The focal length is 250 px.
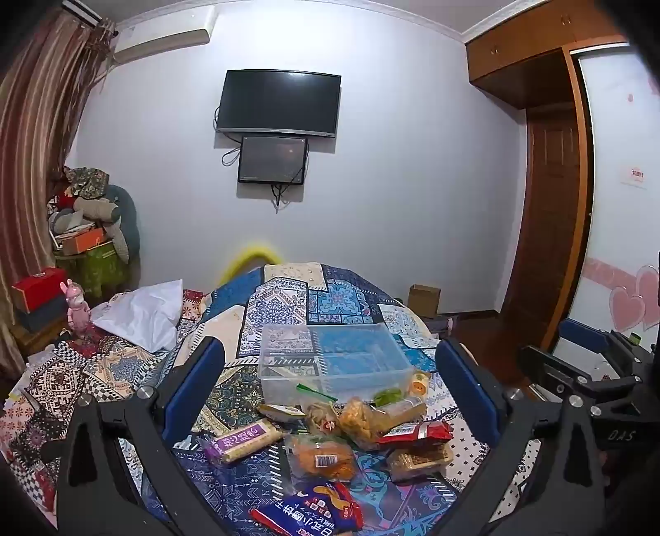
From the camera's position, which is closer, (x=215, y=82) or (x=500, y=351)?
(x=215, y=82)

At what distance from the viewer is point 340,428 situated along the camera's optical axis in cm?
28.9

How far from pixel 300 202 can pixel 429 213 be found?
896 mm

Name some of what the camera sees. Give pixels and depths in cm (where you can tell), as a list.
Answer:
- wooden door [548, 231]
- purple-labelled wafer pack [242, 441]: 26.3 cm
- wall TV [280, 102]: 124.1 cm
- red bag [417, 431]: 24.0 cm
- pink toy [76, 305]
- clear plastic bin [330, 356]

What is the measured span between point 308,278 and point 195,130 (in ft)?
4.174

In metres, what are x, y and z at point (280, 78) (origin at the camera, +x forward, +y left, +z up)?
(1.189, 0.302, 1.121)

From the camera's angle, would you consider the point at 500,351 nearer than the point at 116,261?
No

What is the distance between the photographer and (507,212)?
1.788 meters

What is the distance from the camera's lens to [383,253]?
5.617ft

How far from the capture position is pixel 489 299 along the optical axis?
203.1 cm

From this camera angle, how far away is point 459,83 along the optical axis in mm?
1409

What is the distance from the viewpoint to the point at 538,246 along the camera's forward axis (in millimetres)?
1557

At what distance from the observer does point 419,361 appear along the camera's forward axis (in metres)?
0.507

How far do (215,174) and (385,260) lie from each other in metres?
1.257

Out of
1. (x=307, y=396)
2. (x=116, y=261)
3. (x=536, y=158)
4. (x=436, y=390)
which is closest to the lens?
(x=307, y=396)

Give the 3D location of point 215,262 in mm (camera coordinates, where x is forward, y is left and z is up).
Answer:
(1533, 751, 28)

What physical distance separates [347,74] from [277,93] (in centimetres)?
49.3

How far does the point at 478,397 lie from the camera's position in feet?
0.243
